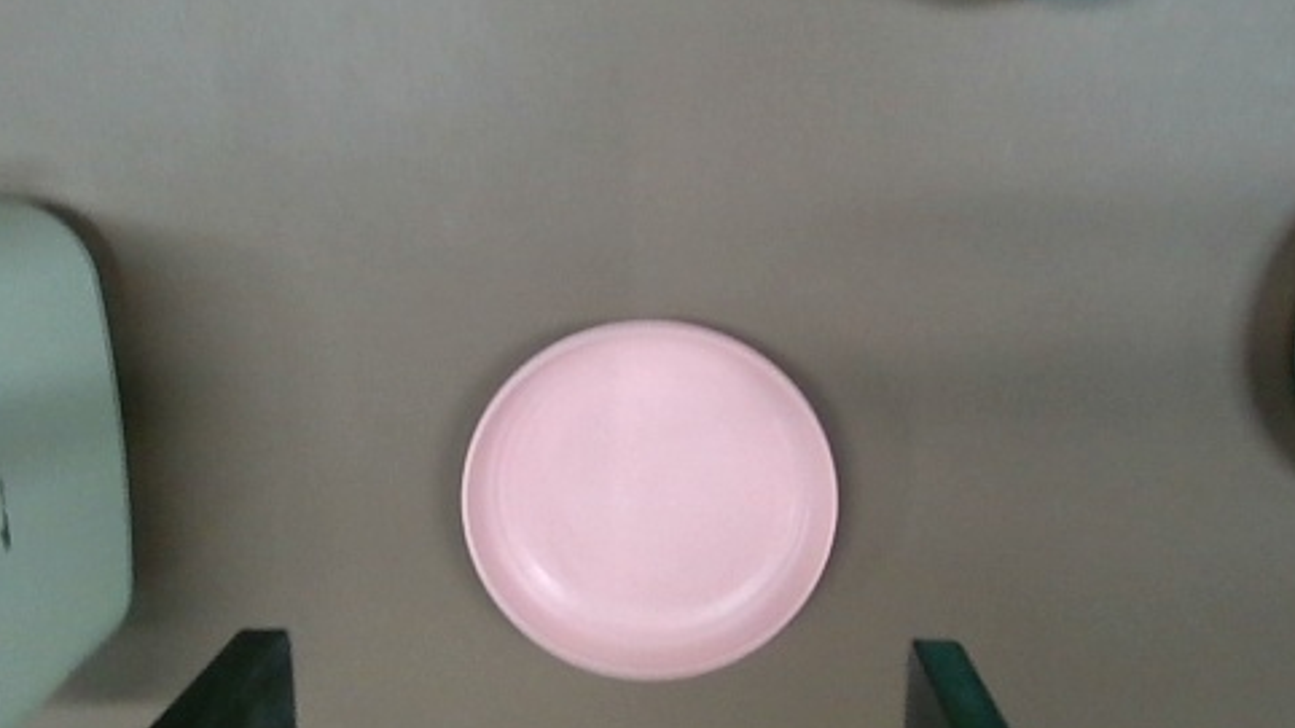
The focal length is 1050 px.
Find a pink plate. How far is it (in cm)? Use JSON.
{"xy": [646, 498], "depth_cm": 56.8}
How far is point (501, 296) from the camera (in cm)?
55.0
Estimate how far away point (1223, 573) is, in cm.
58.1
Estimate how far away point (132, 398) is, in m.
0.56
